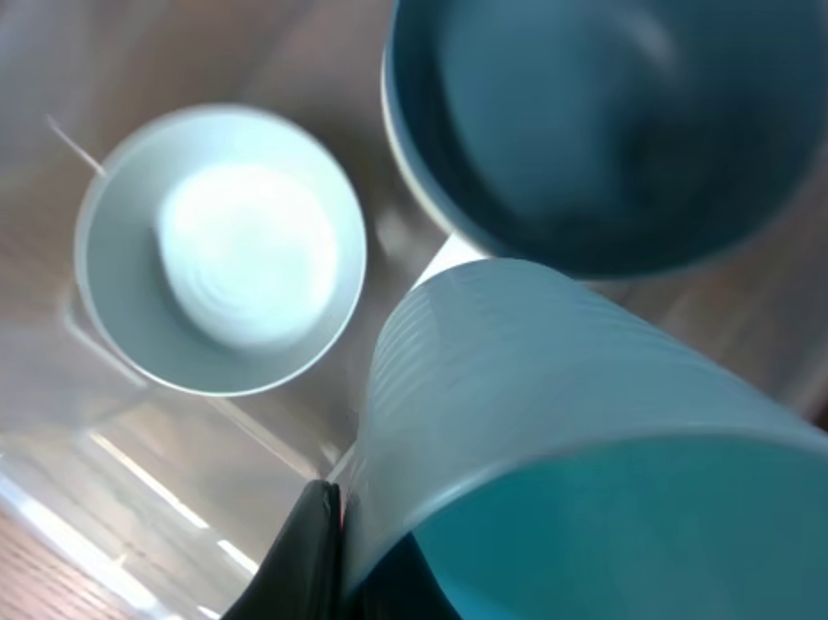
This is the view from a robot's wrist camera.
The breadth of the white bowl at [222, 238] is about 0.127m.
